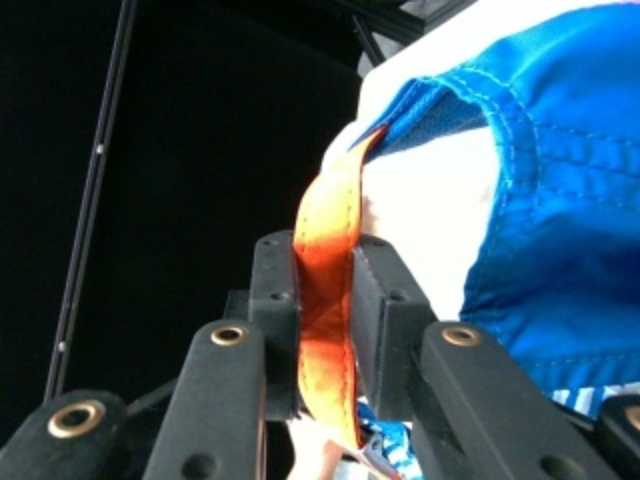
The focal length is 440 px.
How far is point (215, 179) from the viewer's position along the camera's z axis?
1.42 metres

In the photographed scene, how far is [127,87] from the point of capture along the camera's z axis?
126.3 centimetres

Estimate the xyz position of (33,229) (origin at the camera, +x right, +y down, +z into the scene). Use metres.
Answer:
(-0.794, -0.030, 1.134)

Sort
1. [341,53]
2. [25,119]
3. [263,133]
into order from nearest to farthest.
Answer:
[25,119]
[263,133]
[341,53]

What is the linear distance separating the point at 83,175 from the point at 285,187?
667 millimetres

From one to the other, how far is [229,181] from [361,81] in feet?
2.50

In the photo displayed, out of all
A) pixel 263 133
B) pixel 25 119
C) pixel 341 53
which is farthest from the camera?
pixel 341 53

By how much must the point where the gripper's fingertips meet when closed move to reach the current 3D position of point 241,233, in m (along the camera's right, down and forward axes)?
(-0.272, -0.030, 1.359)

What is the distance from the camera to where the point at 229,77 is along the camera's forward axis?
146.1 centimetres

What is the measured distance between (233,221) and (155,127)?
0.39 metres

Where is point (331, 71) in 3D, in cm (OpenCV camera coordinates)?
(4.0, -67.0, 173.1)

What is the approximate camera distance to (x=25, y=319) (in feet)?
3.71

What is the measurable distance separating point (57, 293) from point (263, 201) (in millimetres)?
706

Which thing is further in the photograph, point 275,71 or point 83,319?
point 275,71

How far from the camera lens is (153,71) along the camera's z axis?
1.31 m

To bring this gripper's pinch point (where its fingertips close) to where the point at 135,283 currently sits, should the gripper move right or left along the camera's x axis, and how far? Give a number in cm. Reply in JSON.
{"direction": "left", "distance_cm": 56.5}

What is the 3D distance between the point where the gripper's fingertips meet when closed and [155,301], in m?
1.32

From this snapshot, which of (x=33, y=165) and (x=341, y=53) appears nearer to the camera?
(x=33, y=165)

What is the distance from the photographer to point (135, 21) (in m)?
1.28

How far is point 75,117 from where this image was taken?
118.0 centimetres

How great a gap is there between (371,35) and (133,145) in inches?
43.46

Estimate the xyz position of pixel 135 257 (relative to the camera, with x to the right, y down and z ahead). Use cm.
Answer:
(-56.6, 5.2, 128.3)

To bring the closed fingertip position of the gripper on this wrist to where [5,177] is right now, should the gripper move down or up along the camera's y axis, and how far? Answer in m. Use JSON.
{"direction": "up", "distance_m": 0.176}

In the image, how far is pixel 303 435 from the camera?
21.10 inches

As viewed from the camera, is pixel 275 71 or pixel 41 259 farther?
pixel 275 71

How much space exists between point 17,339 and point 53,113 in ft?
2.08

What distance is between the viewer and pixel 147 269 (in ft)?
4.27
